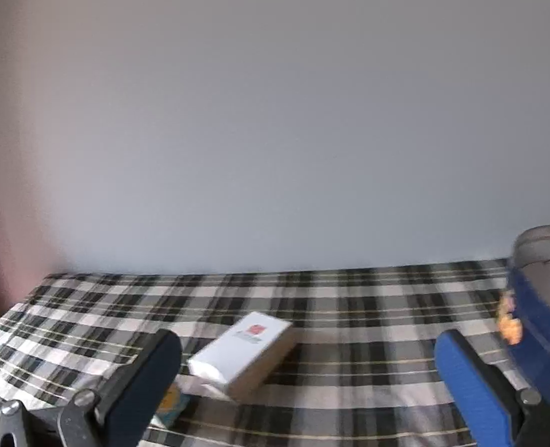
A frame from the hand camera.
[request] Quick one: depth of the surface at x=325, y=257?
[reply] 36cm.
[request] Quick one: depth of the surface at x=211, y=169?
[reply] 36cm.
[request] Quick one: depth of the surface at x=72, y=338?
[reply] 28cm.
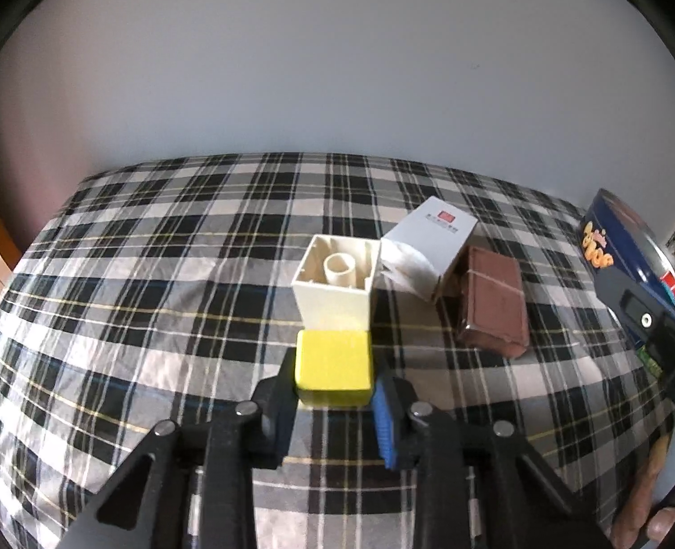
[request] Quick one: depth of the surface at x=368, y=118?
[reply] 26cm.
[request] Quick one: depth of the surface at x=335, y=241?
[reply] 12cm.
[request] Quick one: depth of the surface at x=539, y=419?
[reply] 11cm.
